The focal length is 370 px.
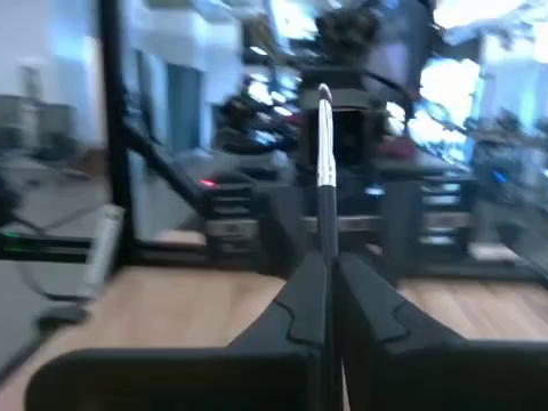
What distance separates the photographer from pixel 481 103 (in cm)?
394.0

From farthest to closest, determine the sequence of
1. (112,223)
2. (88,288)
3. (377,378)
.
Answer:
(112,223) → (88,288) → (377,378)

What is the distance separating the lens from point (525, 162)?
3841 millimetres

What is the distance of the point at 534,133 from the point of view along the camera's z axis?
3766 mm

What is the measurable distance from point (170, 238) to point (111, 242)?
0.148m

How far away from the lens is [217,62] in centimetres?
467.6

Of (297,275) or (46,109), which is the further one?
(46,109)

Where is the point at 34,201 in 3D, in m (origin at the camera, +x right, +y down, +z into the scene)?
(-2.327, -0.039, 3.717)

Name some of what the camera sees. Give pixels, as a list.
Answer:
- held brush [323, 171]

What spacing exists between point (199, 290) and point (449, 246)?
1.364 feet

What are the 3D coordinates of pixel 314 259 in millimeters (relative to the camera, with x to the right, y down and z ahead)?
(11, 15, 99)

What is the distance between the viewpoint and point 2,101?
3804mm

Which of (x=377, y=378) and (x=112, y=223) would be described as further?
(x=112, y=223)

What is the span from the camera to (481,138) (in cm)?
397.2

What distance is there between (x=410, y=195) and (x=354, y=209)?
3.6 cm

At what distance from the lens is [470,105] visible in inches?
156.11

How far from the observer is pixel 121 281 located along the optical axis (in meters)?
0.595

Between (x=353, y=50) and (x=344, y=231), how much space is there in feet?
0.958
